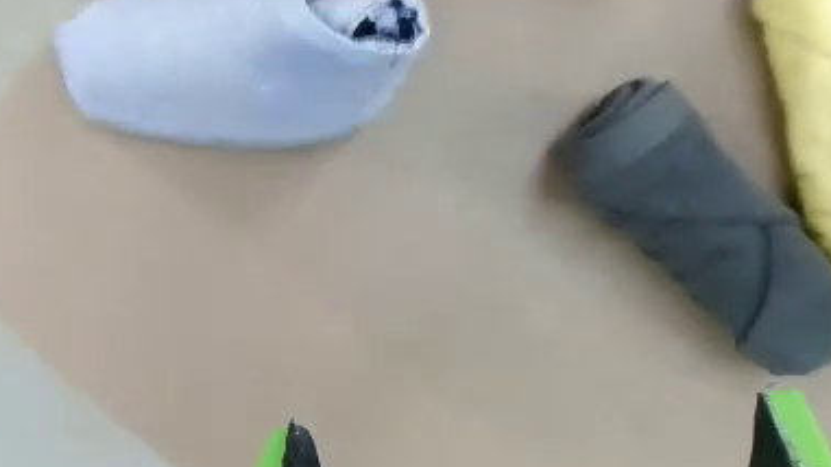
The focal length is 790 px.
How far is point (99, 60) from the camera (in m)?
0.386
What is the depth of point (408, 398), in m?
0.461
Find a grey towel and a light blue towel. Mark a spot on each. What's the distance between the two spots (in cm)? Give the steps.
Grey towel: at (642, 160), depth: about 40.4 cm
Light blue towel: at (293, 62), depth: about 29.1 cm
Difference across the image: about 16.2 cm
Depth difference = 40.4 - 29.1 = 11.3 cm
Straight-line distance = sqrt(difference across the image^2 + depth difference^2) = sqrt(16.2^2 + 11.3^2) = 19.8 cm
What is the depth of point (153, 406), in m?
0.438
